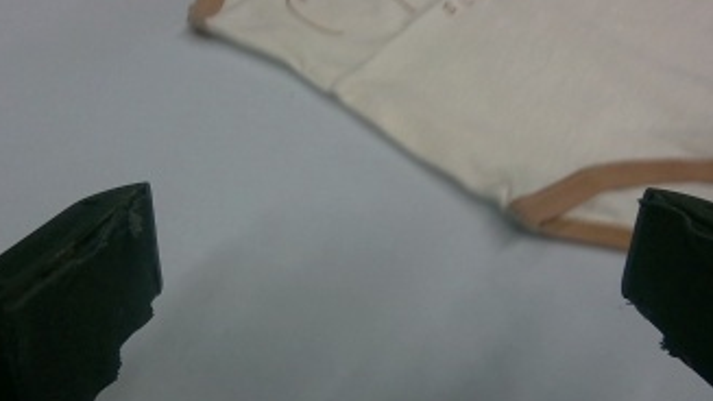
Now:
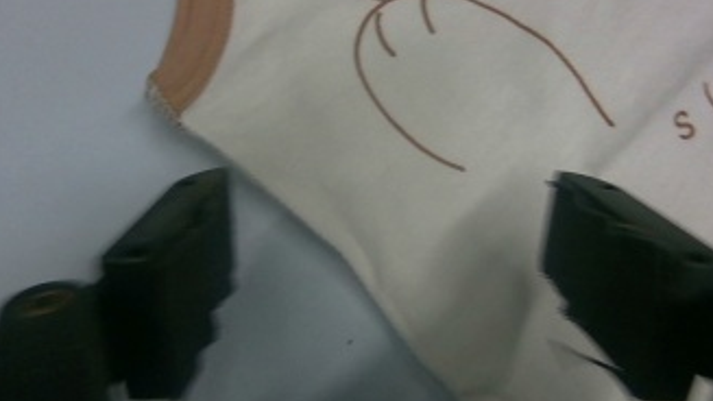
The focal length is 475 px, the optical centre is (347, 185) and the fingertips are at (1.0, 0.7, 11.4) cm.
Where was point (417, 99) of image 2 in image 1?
[318, 13]
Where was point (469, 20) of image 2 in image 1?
out of view
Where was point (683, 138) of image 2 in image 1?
[447, 13]
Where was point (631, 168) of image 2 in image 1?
[420, 26]
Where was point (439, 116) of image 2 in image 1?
[329, 17]
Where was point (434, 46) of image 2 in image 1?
out of view
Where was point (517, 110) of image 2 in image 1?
[366, 12]
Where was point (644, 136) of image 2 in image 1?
[428, 13]
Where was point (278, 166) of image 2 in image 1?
[252, 37]
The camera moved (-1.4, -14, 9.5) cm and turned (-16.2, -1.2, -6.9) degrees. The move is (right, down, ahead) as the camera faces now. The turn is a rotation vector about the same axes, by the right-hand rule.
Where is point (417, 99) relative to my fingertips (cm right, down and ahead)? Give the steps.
In image 1: (318, 13)
Lens distortion: small
With the camera's turn undone = (318, 13) rotated by (16.2, 1.2, 6.9) degrees = (357, -163)
Parallax in y = -163 - 99 = -262 px
Pixels from centre = -163 - 185 = -348 px
Depth = (focal length * move down - pixels from centre * move ahead) / parallax = (475 * (-14) - (-348) * 9.5) / (-262) = (-6650 - (-3306)) / (-262) = -3344 / (-262) = 12.8 cm
Right of the camera = (x - centre x) * depth / focal length = (417 - 347) * 12.8 / 475 = 1.9 cm
Down from the camera = (y - centre y) * depth / focal length = (99 - 185) * 12.8 / 475 = -2.3 cm
Offset = (right, down, depth) - fingertips = (1.9, -2.3, 12.8) - (1.0, 0.7, 11.4) = (0.9, -3.0, 1.4) cm
Between the fingers? no
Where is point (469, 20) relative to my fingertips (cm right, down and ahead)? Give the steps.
In image 1: out of view, so can't triangulate
Estimated depth ~ 13.7 cm
Right of the camera = (x - centre x) * depth / focal length = (469 - 347) * 13.7 / 475 = 3.5 cm
Down from the camera = (y - centre y) * depth / focal length = (20 - 185) * 13.7 / 475 = -4.8 cm
Offset = (right, down, depth) - fingertips = (3.5, -4.8, 13.7) - (1.0, 0.7, 11.4) = (2.5, -5.5, 2.3) cm
Between the fingers? no
